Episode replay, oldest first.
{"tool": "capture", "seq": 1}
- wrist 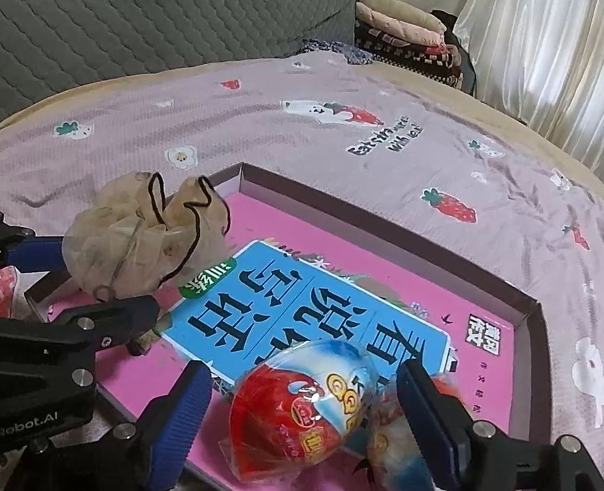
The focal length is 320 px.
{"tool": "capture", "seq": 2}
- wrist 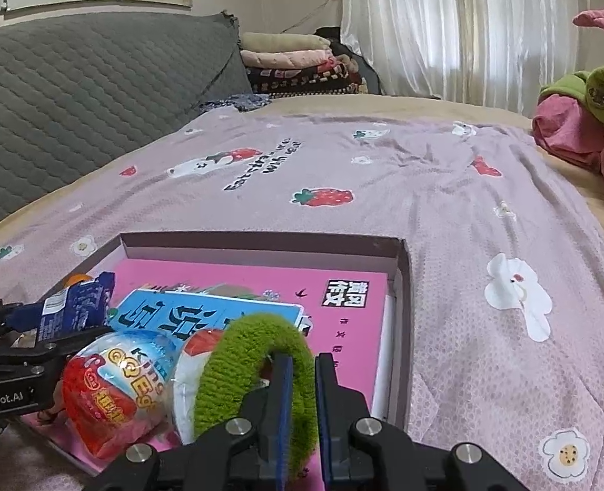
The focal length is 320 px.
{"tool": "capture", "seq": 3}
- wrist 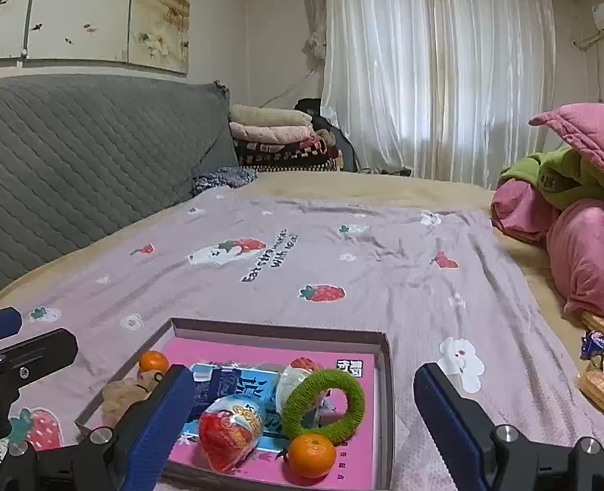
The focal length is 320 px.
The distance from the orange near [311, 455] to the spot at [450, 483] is 13.0cm.
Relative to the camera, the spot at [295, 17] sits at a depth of 242.8cm.
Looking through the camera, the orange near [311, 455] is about 21.5cm away.
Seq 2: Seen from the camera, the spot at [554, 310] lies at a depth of 19.5cm.
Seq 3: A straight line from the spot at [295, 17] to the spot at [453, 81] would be 149.7cm long.
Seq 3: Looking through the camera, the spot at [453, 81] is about 228.8cm away.
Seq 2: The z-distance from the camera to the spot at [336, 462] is 6.5cm.
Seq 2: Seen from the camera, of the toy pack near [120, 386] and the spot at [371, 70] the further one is the spot at [371, 70].
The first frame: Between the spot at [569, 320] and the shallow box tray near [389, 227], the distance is 22.9cm.
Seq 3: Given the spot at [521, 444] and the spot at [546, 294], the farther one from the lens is the spot at [546, 294].
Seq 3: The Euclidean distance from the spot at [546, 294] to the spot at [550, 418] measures 36.4cm.
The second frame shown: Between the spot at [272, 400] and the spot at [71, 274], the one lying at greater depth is the spot at [71, 274].
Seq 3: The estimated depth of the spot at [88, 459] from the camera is 5.4cm.
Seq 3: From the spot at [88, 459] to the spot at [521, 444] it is 11.2cm.
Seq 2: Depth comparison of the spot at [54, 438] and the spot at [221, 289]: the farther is the spot at [221, 289].
